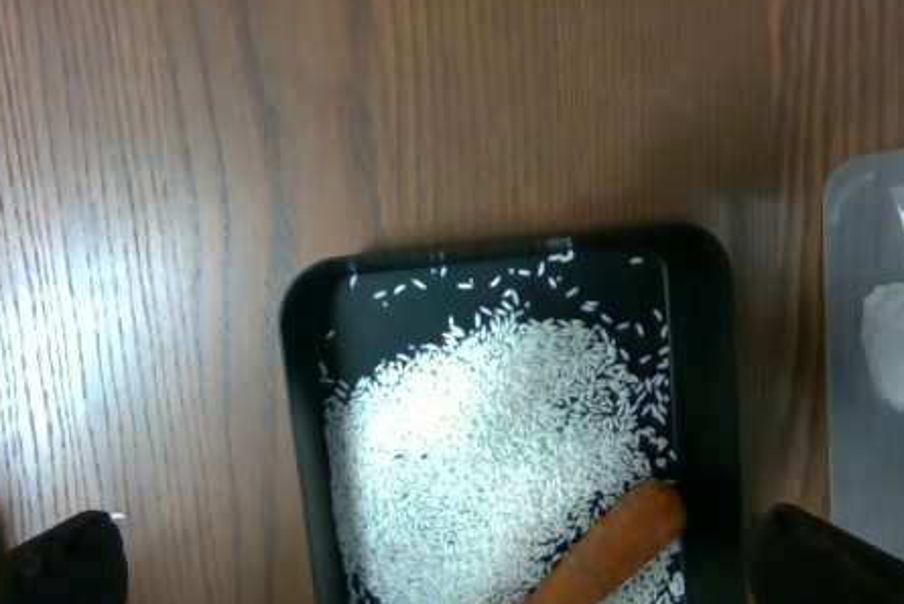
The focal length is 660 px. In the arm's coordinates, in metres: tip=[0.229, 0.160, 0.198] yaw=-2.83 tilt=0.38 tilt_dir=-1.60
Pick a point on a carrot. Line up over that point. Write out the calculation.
Carrot: pixel (640, 523)
Spot straight below the gripper: (369, 337)
Offset right in the image ~ 0.122 m
Offset up in the image ~ -0.084 m
Image right, in the arm's axes = (cos(yaw), sin(yaw)) = (cos(-2.83), sin(-2.83)) = (-0.952, -0.307)
Image up, in the arm's axes = (-sin(yaw), cos(yaw)) = (0.307, -0.952)
Move = offset right * image right + offset up * image up = 0.122 * (-0.952, -0.307) + (-0.084) * (0.307, -0.952) = (-0.142, 0.043) m
Goal = tip + move = (0.229, 0.160) + (-0.142, 0.043) = (0.087, 0.203) m
Length of the move = sqrt((-0.142)**2 + 0.043**2) = 0.148 m
Lined up before the move (within 0.02 m)? 0.148 >= 0.02, so no
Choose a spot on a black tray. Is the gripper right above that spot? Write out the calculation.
Black tray: pixel (685, 281)
Spot straight below the gripper: (369, 337)
Offset right in the image ~ 0.145 m
Offset up in the image ~ 0.026 m
Image right, in the arm's axes = (cos(yaw), sin(yaw)) = (cos(-2.83), sin(-2.83)) = (-0.952, -0.307)
Image up, in the arm's axes = (-sin(yaw), cos(yaw)) = (0.307, -0.952)
Move = offset right * image right + offset up * image up = 0.145 * (-0.952, -0.307) + 0.026 * (0.307, -0.952) = (-0.130, -0.069) m
Goal = tip + move = (0.229, 0.160) + (-0.130, -0.069) = (0.099, 0.091) m
Length of the move = sqrt((-0.130)**2 + (-0.069)**2) = 0.147 m
Lined up (within 0.02 m)? 0.147 >= 0.02, so no
